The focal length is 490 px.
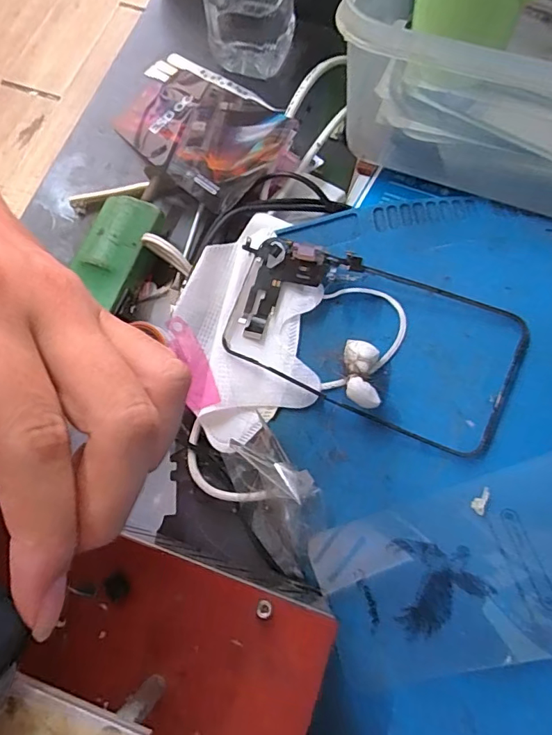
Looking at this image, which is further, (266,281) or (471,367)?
(266,281)

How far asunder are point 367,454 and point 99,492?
0.492 ft

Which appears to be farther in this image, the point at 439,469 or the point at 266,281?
the point at 266,281

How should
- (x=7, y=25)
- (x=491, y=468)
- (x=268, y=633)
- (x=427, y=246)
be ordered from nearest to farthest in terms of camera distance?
(x=268, y=633), (x=491, y=468), (x=427, y=246), (x=7, y=25)

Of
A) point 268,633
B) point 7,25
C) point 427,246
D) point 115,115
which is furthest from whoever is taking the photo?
point 7,25

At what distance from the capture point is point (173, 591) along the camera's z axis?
0.649ft

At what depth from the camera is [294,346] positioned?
27.6 centimetres

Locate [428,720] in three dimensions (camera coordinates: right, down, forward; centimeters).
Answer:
(6.8, 15.8, 21.9)

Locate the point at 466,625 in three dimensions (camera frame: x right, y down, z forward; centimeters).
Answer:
(8.6, 11.6, 22.0)

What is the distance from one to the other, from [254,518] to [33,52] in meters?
1.756

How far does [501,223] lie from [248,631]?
0.764 ft

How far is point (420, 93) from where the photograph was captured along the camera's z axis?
0.264m

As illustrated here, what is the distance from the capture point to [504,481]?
0.219 m

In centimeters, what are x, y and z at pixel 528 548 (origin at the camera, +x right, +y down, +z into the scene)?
(10.9, 7.8, 21.1)

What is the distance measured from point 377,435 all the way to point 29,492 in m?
0.170

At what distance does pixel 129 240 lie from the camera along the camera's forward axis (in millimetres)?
305

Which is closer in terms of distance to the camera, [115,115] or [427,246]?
[427,246]

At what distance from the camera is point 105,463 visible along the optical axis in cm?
14.1

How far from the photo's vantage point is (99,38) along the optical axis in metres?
1.525

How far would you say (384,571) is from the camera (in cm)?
24.3

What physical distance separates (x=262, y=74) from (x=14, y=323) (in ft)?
1.114

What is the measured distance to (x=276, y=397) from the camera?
0.272 metres

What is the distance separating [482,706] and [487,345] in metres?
0.160
